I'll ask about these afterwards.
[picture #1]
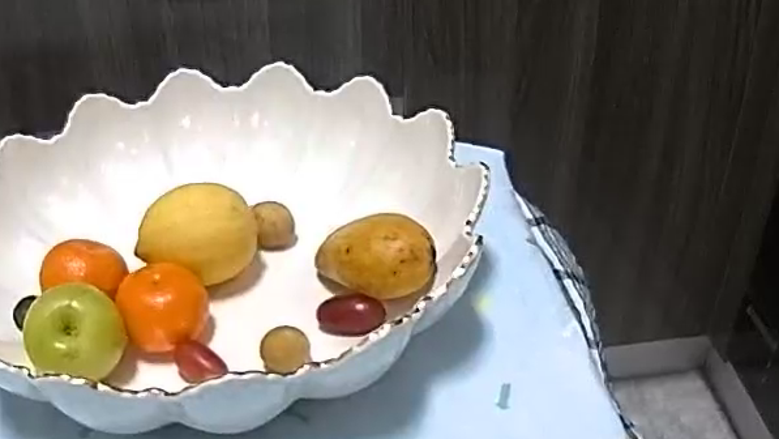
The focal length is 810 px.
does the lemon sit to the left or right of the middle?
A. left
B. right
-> A
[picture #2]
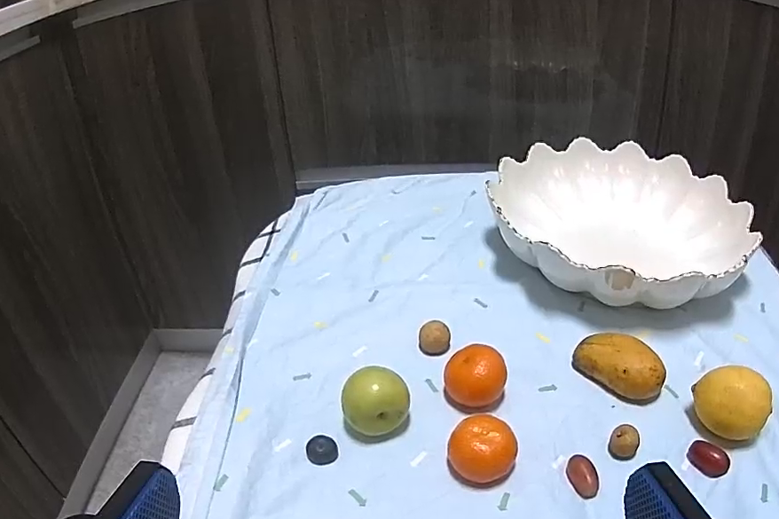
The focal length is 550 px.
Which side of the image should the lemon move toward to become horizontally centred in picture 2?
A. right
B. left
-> B
